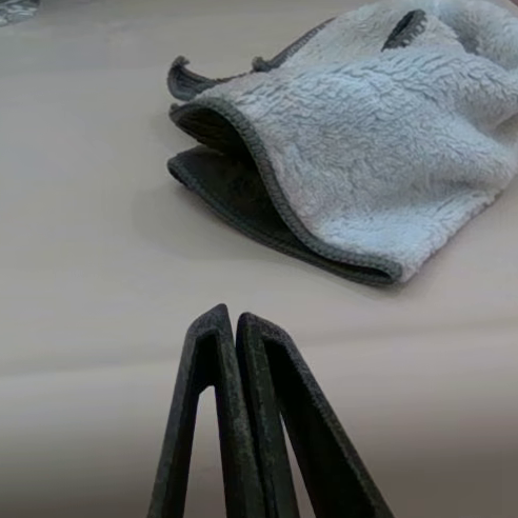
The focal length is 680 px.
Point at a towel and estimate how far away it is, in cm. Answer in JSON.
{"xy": [390, 136], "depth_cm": 24.0}
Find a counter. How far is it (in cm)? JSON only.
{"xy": [19, 207], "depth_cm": 28.8}
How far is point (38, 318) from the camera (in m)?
0.24
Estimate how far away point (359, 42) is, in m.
0.31
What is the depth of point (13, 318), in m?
0.24
